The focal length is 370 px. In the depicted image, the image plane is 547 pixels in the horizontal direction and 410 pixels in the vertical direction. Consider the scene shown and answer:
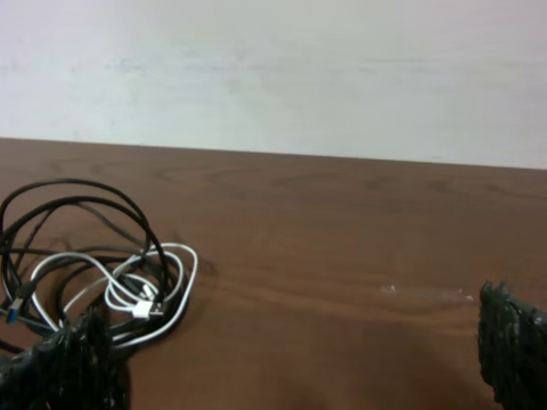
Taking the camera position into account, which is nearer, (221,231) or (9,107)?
(221,231)

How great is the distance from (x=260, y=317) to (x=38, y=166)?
1.683 feet

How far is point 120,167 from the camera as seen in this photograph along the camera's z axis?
0.608m

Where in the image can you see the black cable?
(62, 203)

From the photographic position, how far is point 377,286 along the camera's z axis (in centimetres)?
35.2

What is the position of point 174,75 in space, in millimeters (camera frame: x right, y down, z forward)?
(-162, -214, 612)

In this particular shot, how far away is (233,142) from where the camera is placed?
0.650m

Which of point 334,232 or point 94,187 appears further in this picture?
point 94,187

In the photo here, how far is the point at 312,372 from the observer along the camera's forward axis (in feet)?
0.905

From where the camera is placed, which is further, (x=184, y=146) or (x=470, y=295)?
(x=184, y=146)

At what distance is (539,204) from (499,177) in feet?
0.268

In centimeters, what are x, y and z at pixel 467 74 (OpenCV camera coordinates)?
(27.5, -18.5, 51.1)

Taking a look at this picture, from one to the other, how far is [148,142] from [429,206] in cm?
49.8

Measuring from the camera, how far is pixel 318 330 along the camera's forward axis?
0.309 metres

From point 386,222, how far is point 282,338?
0.691 feet

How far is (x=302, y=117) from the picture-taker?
1.963 ft

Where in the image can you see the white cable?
(150, 289)

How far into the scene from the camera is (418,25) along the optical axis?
495 mm

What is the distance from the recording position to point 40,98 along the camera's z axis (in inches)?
27.38
